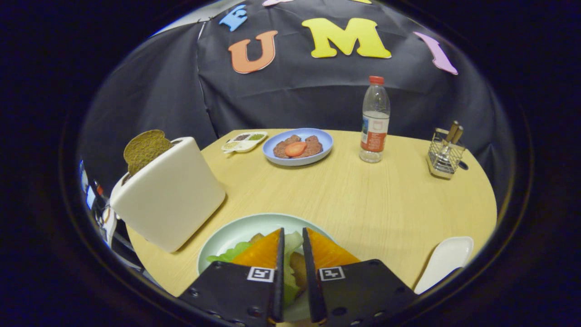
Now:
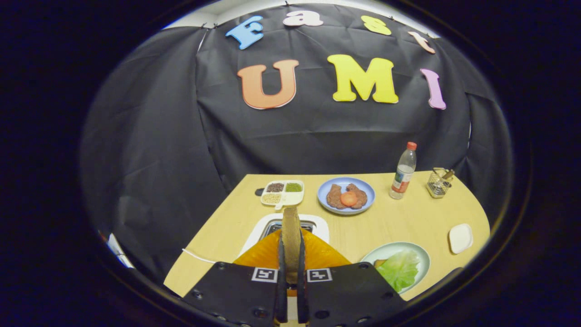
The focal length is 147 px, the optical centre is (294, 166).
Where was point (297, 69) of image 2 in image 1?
[276, 37]
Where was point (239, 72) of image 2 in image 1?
[229, 48]
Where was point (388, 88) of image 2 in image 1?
[374, 43]
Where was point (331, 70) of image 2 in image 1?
[307, 32]
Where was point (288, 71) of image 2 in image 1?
[268, 39]
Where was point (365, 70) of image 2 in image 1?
[343, 28]
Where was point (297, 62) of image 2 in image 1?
[276, 32]
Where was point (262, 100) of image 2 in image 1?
[247, 66]
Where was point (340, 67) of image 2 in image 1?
[315, 28]
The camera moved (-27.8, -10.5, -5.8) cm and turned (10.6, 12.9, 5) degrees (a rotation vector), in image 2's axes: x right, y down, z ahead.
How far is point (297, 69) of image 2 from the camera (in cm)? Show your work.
Match in image 1: (276, 37)
Lens distortion: too large to triangulate
Depth ≈ 58.5 cm
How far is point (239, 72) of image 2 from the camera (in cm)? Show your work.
Match in image 1: (229, 48)
Lens distortion: too large to triangulate
Depth ≈ 59.9 cm
